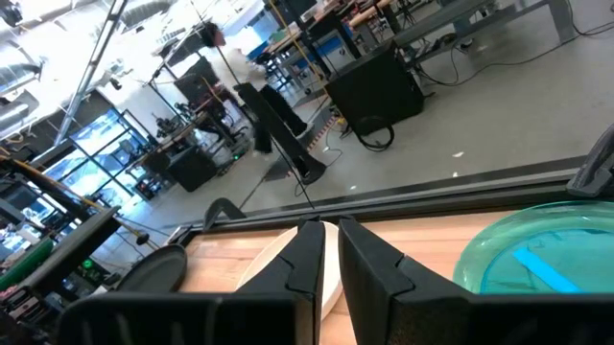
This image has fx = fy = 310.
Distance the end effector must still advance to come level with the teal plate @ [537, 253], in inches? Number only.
4.6
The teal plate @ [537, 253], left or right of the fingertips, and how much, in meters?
right: 0.178
